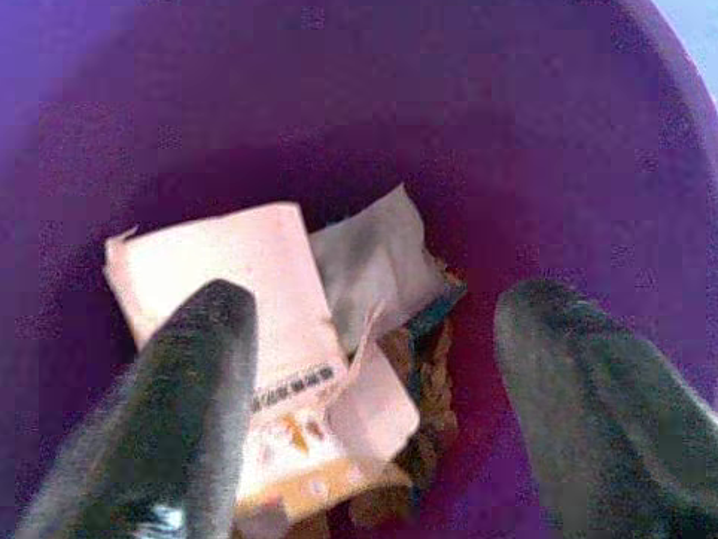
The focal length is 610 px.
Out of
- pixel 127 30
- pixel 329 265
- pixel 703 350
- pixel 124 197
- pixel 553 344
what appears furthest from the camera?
pixel 329 265

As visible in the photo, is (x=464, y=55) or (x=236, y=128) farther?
(x=236, y=128)

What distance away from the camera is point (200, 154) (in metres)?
0.322

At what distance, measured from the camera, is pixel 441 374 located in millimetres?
353

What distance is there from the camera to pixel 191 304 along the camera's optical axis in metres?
0.088

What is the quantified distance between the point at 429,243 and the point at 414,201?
0.026 metres

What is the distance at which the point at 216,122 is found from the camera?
0.309m

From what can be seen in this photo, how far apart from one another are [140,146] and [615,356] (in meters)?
0.271

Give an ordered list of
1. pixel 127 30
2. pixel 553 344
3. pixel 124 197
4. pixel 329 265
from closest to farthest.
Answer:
pixel 553 344
pixel 127 30
pixel 124 197
pixel 329 265

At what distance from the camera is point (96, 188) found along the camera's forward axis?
289 mm

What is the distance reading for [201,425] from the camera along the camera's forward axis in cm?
6.5

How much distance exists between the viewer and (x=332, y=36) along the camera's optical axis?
0.875 ft

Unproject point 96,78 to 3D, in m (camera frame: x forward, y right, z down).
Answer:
(0.250, -0.112, -0.081)

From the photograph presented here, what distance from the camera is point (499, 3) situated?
0.693 feet

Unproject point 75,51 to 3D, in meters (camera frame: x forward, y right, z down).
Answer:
(0.236, -0.115, -0.088)

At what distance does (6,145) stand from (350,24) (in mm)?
151

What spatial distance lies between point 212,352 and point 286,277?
0.288m

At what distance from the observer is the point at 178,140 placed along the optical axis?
306mm

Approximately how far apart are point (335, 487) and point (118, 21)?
0.718ft

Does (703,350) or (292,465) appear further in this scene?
(292,465)

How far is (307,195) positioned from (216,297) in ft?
0.942

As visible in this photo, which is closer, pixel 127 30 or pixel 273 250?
pixel 127 30

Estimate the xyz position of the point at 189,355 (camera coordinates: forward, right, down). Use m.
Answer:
(0.072, -0.020, 0.010)
